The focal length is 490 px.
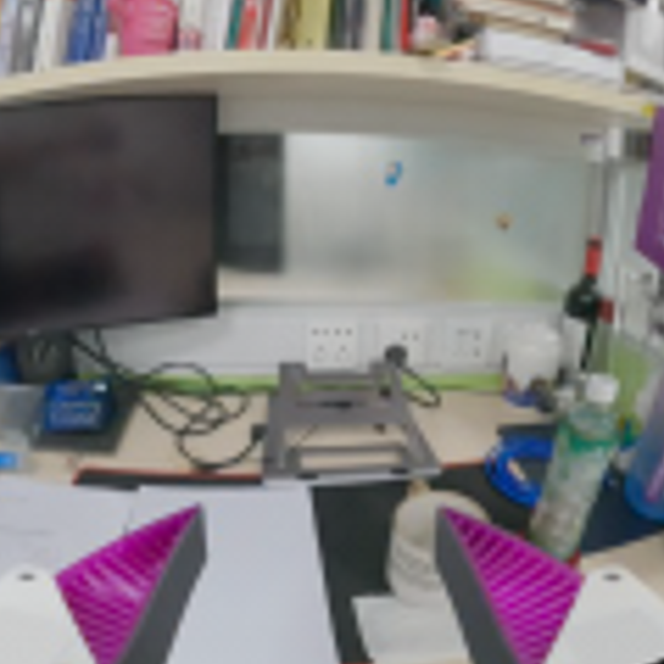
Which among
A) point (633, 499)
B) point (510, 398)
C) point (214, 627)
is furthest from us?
point (510, 398)

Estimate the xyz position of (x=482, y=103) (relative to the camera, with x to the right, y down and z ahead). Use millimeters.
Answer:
(207, -309, 590)

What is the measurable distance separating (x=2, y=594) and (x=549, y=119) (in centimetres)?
83.6

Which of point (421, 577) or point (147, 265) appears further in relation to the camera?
point (147, 265)

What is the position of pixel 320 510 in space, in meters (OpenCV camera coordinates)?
(-0.012, 0.206, 0.537)

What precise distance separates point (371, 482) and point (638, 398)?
1.246ft

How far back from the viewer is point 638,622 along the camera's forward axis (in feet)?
0.233

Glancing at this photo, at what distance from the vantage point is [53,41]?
428mm

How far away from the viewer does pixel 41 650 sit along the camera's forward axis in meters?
0.064

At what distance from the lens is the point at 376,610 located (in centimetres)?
40.2

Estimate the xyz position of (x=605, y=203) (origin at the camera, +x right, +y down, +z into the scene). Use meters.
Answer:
(0.471, -0.216, 0.722)

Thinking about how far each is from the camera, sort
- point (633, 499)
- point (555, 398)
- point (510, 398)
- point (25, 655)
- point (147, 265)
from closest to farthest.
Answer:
point (25, 655) < point (633, 499) < point (147, 265) < point (555, 398) < point (510, 398)

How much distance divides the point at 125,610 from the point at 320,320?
67.5 centimetres

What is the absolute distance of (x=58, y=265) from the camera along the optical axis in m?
0.578

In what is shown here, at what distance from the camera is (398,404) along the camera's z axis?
0.683m

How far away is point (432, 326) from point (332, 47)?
0.461 m

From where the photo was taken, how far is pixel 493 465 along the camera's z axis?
615 millimetres

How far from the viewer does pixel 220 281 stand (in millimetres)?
759

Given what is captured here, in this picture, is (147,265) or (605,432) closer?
(605,432)

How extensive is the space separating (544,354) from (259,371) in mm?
452

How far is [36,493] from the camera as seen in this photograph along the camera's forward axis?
1.645ft

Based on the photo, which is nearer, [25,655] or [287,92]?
[25,655]

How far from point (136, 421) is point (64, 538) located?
271 mm
